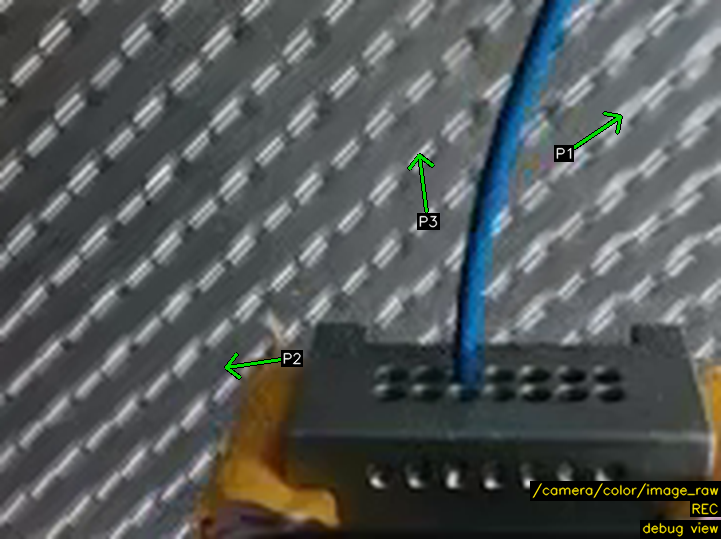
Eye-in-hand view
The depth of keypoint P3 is 31.4 cm.
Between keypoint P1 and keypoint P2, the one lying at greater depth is keypoint P2.
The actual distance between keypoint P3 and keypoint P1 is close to 5.4 cm.
